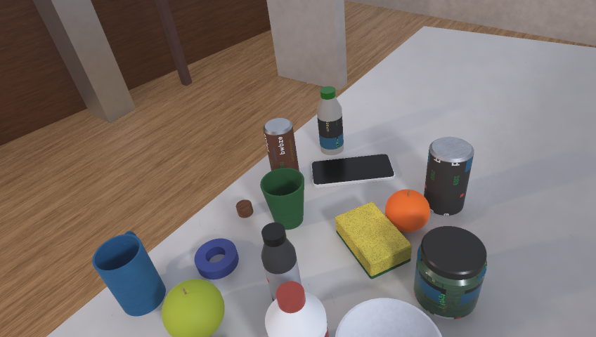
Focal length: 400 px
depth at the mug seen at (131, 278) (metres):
0.55
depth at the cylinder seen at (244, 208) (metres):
0.72
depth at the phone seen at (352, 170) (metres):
0.78
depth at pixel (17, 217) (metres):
2.24
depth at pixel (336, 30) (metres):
2.68
